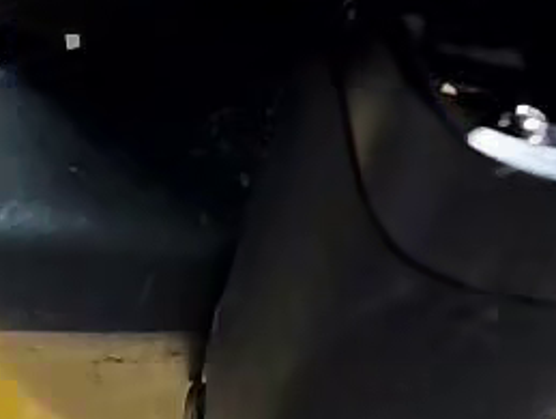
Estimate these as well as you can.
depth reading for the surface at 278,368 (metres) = 0.074
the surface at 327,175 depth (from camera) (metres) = 0.064
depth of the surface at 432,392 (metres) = 0.072
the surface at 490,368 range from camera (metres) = 0.070
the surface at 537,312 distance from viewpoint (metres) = 0.066
